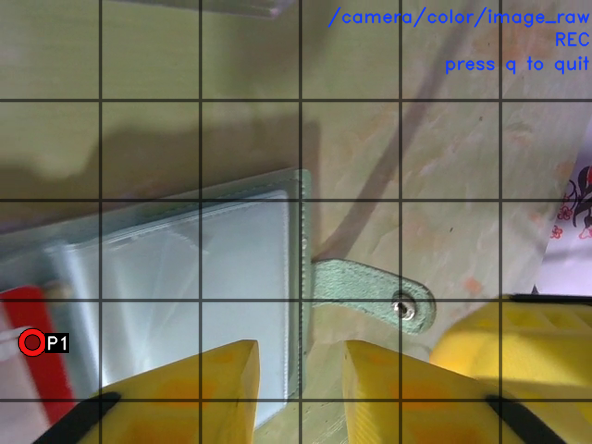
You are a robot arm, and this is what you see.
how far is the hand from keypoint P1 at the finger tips 6.1 cm
